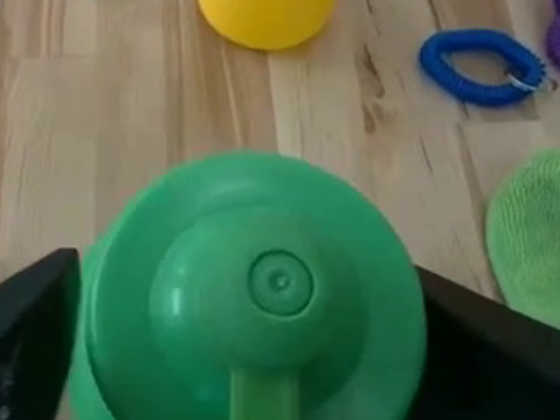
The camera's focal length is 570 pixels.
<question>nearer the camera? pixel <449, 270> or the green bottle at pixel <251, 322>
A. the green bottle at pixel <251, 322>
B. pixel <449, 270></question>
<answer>A</answer>
